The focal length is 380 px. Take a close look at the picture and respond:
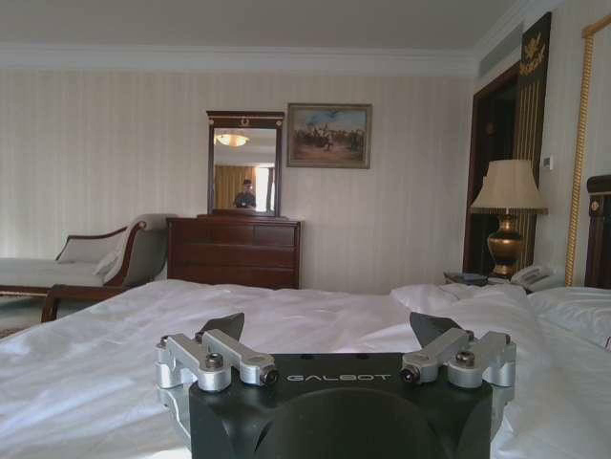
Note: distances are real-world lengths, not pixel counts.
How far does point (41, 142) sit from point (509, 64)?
4.311m

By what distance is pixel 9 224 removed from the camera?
3.796m

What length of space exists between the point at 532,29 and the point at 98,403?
10.168 feet

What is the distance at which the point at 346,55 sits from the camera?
356.8 centimetres

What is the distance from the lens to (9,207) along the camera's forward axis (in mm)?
3785

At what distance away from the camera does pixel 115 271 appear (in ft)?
9.893

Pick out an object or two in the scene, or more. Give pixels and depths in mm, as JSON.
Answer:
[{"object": "bed", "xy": [115, 335], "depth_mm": 1045}]

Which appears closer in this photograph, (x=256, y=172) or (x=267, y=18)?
(x=267, y=18)

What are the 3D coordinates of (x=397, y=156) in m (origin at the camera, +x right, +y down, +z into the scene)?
(0.868, -0.752, 3.614)

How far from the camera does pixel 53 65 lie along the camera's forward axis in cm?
367.1

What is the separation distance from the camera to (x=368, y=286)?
3701 mm

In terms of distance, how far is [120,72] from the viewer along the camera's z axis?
3.657 metres

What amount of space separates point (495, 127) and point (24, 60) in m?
4.562

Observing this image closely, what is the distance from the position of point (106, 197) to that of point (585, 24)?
3.983m

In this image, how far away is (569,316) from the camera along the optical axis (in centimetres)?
139.5

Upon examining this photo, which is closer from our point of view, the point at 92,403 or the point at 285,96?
the point at 92,403

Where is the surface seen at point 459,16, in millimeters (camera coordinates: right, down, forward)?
(1183, -1692, 2900)

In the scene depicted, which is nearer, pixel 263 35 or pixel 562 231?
pixel 562 231
